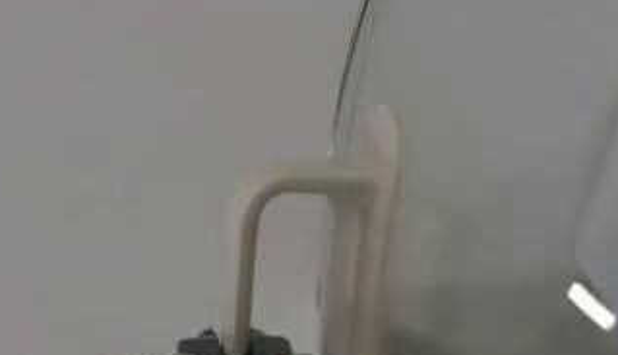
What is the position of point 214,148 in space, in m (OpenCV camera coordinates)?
(-0.087, -0.026, 0.569)

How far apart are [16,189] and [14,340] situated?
0.161m

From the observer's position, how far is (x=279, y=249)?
0.620m

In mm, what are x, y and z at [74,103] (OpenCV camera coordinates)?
(-208, -65, 541)

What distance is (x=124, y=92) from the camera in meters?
0.539

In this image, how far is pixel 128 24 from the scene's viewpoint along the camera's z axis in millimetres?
511

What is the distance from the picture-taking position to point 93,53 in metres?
0.521

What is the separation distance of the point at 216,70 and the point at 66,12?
0.133 metres

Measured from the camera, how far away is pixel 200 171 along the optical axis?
0.581m

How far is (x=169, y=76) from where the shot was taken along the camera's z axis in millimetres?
535

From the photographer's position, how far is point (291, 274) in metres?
0.630

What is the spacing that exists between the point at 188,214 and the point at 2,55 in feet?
0.725

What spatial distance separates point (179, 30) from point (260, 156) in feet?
0.438

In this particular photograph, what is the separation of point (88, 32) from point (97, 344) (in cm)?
32.4

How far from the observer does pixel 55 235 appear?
59.8 cm

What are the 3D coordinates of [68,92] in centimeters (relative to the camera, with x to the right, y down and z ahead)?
(-21.1, -7.5, 53.6)

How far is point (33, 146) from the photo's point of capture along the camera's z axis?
557 mm
